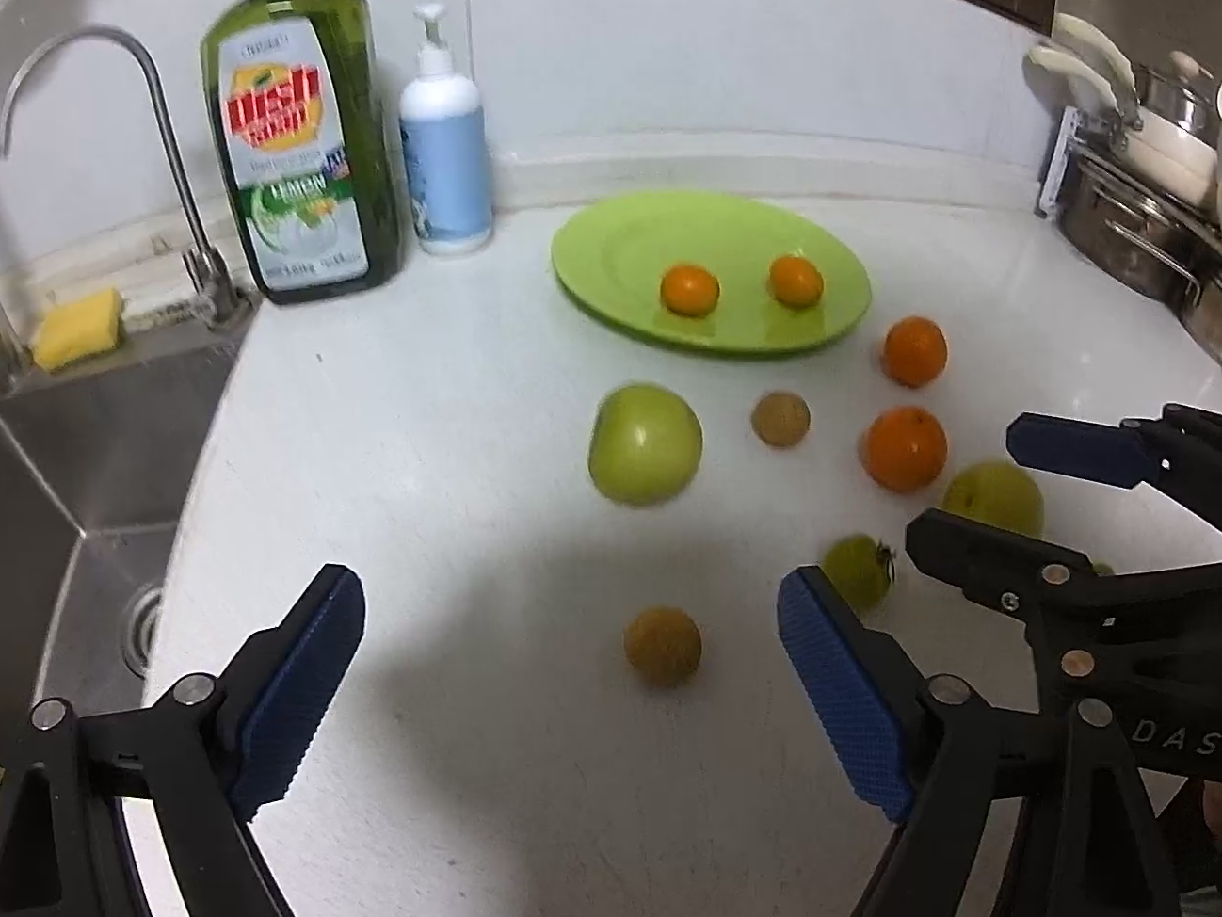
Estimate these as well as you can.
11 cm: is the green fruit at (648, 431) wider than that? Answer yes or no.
No
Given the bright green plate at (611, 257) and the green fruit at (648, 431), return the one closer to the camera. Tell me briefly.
The green fruit, by the look of it.
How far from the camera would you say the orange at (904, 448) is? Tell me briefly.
Roughly 23.0 cm from the viewpoint.
